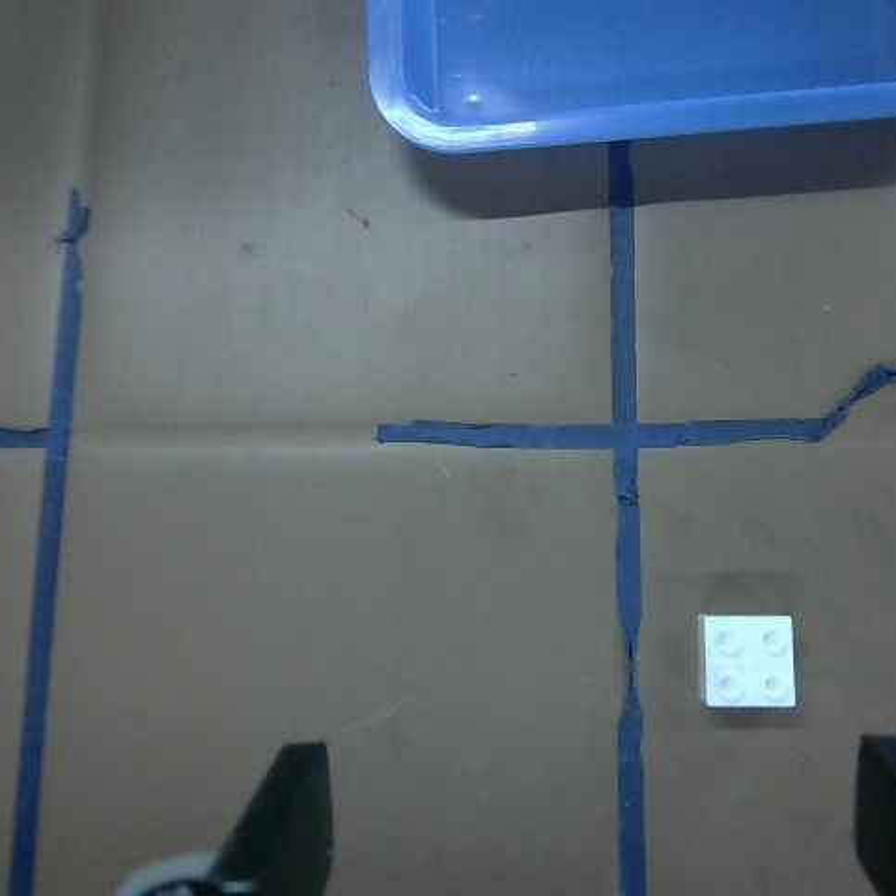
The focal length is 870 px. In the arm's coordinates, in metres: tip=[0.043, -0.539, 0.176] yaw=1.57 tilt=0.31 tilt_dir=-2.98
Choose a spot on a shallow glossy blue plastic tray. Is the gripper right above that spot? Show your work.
Shallow glossy blue plastic tray: pixel (469, 73)
Spot straight below the gripper: (583, 686)
Gap right in the picture ≈ -0.042 m
Gap up in the picture ≈ 0.260 m
Picture right, in the arm's axes = (cos(yaw), sin(yaw)) = (cos(1.57), sin(1.57)) = (0.001, 1.000)
Picture up, in the arm's axes = (-sin(yaw), cos(yaw)) = (-1.000, 0.001)
Move = gap right × picture right + gap up × picture up = -0.042 × (0.001, 1.000) + 0.260 × (-1.000, 0.001) = (-0.260, -0.042) m
New position = tip + move = (0.043, -0.539) + (-0.260, -0.042) = (-0.217, -0.581) m
Length of the move = √((-0.260)² + (-0.042)²) = 0.263 m
Lined up (within 0.02 m)? 0.263 ≥ 0.02, so no
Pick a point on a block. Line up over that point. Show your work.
Block: pixel (747, 652)
Spot straight below the gripper: (583, 686)
Gap right in the picture ≈ 0.060 m
Gap up in the picture ≈ 0.012 m
Picture right, in the arm's axes = (cos(yaw), sin(yaw)) = (cos(1.57), sin(1.57)) = (0.001, 1.000)
Picture up, in the arm's axes = (-sin(yaw), cos(yaw)) = (-1.000, 0.001)
Move = gap right × picture right + gap up × picture up = 0.060 × (0.001, 1.000) + 0.012 × (-1.000, 0.001) = (-0.012, 0.060) m
New position = tip + move = (0.043, -0.539) + (-0.012, 0.060) = (0.031, -0.479) m
Length of the move = √((-0.012)² + 0.060²) = 0.061 m
Lined up to begin with (within 0.02 m)? 0.061 ≥ 0.02, so no
